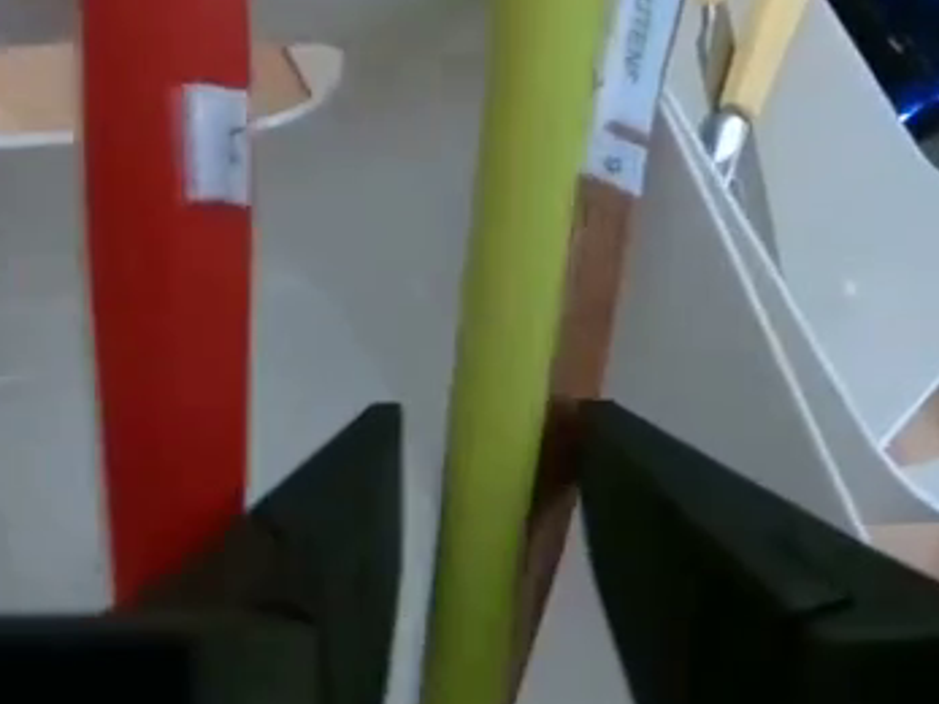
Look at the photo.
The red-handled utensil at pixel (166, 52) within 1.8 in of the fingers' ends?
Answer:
no
